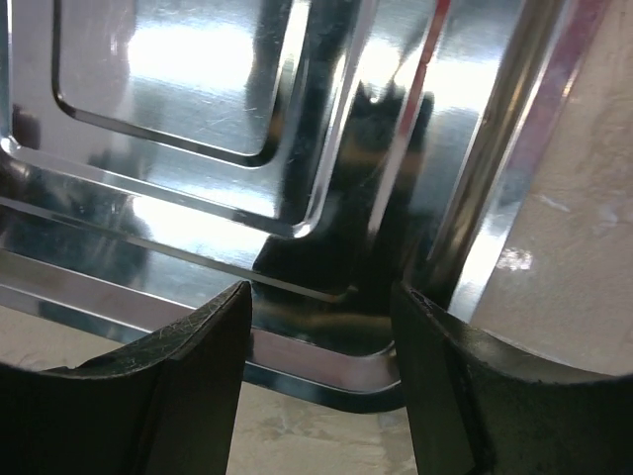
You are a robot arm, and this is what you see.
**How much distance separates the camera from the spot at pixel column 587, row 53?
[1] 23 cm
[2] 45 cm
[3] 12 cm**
3

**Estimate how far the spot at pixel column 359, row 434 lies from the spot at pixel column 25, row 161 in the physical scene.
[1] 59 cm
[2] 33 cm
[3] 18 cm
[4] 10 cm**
3

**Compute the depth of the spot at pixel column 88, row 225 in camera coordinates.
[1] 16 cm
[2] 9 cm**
1

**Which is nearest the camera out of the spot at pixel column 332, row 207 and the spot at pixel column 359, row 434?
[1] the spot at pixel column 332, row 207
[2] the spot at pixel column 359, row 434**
1

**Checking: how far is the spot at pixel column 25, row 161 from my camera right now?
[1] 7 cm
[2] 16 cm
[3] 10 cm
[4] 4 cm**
2

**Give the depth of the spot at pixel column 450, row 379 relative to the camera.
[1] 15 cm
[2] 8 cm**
2

